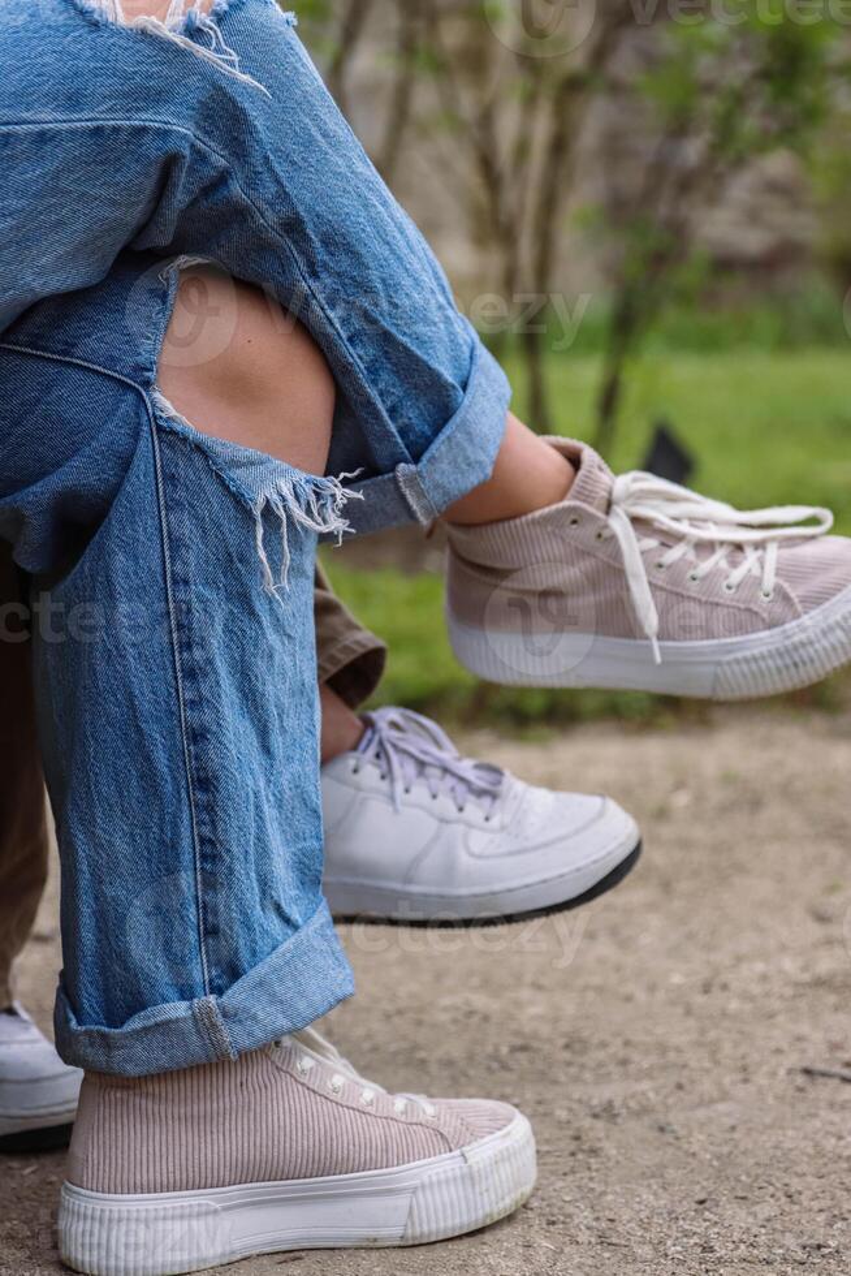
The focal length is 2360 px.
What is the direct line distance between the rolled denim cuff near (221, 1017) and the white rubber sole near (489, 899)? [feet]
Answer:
0.9
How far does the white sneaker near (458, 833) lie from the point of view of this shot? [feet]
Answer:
4.9
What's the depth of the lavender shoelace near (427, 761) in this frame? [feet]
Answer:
5.0
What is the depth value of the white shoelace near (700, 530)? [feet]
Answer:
4.9
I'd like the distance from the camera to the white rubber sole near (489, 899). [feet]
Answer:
4.8
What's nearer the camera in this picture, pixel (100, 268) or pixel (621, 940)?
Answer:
pixel (100, 268)
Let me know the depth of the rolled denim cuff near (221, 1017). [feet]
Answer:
4.1
